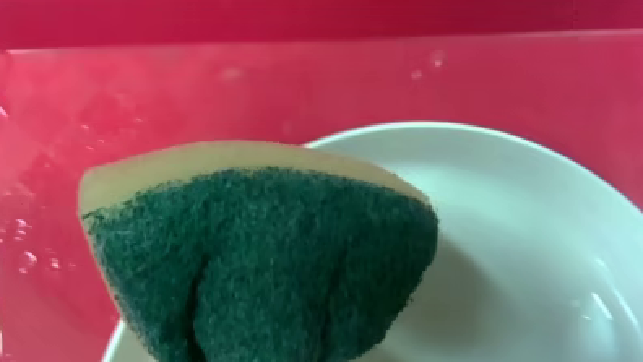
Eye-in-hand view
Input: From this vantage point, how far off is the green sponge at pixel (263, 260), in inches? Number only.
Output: 3.1
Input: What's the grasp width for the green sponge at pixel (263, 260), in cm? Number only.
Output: 4.0
